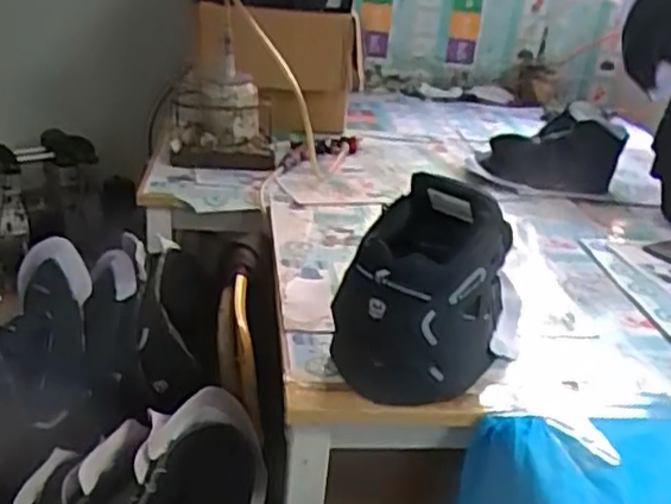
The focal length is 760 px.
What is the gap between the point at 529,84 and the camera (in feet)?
7.407

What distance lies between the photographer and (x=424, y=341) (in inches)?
28.32

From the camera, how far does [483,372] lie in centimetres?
81.2

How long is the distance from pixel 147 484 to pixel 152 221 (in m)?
0.556

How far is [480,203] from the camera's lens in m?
0.730

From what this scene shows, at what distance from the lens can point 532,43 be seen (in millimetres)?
2444

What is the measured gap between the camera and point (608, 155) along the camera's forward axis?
59.75 inches

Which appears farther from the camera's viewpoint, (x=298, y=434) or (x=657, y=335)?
(x=657, y=335)

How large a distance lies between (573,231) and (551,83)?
114.9cm

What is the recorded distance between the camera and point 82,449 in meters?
0.856

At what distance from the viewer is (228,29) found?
1.210 meters

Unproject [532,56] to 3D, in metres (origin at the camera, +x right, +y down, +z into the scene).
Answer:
(0.642, -0.635, 2.478)

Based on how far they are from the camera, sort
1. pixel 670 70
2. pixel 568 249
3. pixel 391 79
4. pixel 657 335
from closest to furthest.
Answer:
pixel 657 335 → pixel 568 249 → pixel 670 70 → pixel 391 79

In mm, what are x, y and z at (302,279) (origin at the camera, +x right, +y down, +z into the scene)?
(-43, 36, 983)

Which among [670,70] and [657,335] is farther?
[670,70]

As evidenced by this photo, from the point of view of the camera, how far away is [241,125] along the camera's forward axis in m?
1.307

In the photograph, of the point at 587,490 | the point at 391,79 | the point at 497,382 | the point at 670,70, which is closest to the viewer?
the point at 587,490

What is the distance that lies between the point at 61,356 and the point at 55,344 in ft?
0.057

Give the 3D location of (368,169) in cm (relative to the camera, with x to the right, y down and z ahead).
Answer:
(6.3, -15.4, 142.5)

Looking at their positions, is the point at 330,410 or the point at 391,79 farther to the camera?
the point at 391,79

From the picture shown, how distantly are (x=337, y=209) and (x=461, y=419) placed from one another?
1.791 ft

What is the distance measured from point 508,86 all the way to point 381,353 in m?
1.797

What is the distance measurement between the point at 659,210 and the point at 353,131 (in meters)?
0.634
